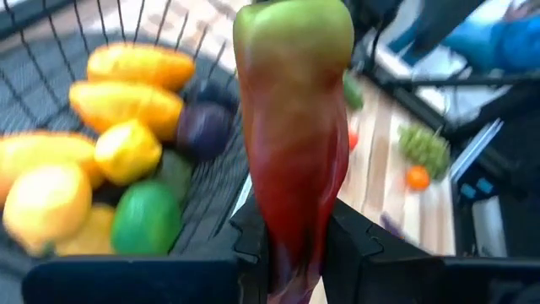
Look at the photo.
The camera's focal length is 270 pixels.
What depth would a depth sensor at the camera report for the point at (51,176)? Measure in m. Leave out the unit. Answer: 0.189
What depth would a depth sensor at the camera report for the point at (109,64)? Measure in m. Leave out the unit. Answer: 0.280
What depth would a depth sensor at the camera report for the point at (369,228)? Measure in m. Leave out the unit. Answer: 0.072
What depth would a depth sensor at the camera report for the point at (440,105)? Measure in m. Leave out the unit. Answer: 0.694
